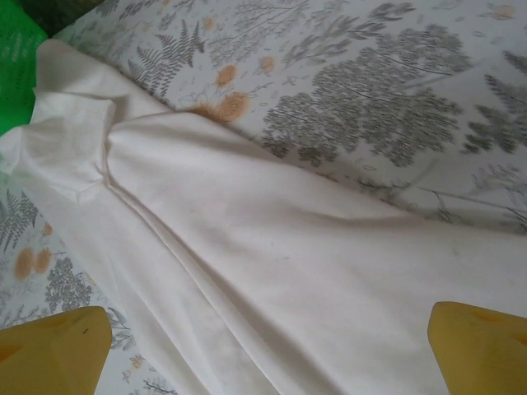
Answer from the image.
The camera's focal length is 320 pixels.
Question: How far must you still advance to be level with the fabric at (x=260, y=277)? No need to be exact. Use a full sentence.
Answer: Along the tool axis, the fabric at (x=260, y=277) sits beyond the tool tip by 12 centimeters.

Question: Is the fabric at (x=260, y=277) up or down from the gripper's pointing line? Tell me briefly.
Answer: Shift down.

